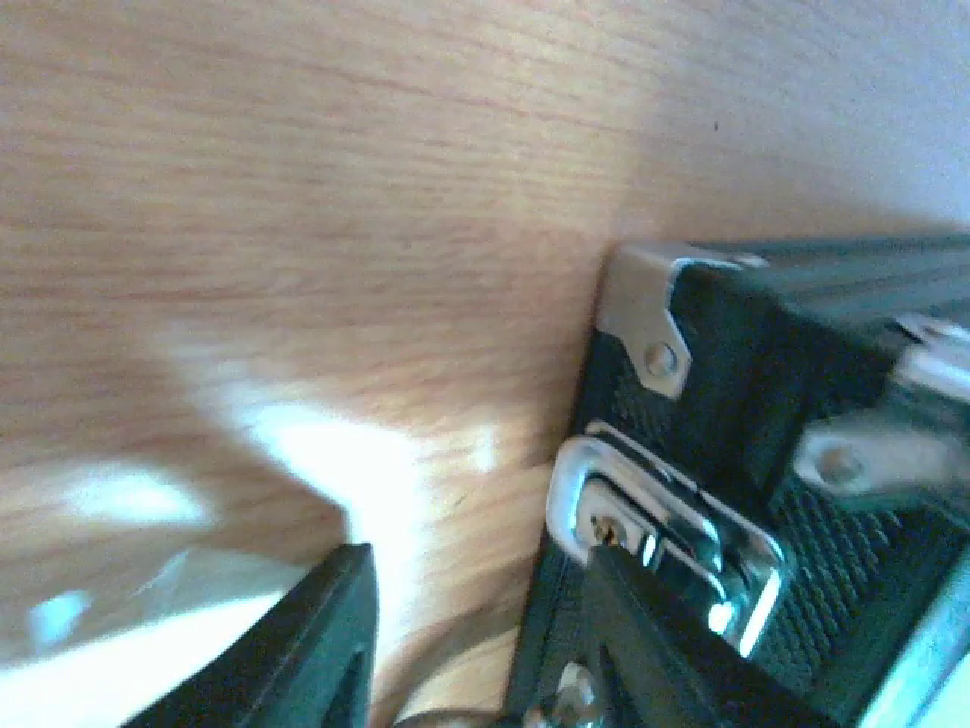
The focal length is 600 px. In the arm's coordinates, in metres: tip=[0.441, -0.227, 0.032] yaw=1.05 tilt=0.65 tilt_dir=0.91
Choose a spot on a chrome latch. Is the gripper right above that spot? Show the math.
Chrome latch: at (614, 493)
Going straight down, the gripper lands at: (429, 523)
Error right in the image ≈ 0.021 m
Error up in the image ≈ 0.011 m
Image right, in the arm's axes = (cos(yaw), sin(yaw)) = (cos(1.05), sin(1.05)) = (0.498, 0.867)
Image up, in the arm's axes = (-sin(yaw), cos(yaw)) = (-0.867, 0.498)
Move = error right · image right + error up · image up = 0.021 · (0.498, 0.867) + 0.011 · (-0.867, 0.498) = (0.001, 0.024) m
Target = tip + move = (0.441, -0.227) + (0.001, 0.024) = (0.442, -0.203) m
Length of the move = √(0.001² + 0.024²) = 0.024 m
Lined up (within 0.02 m)? 0.024 ≥ 0.02, so no
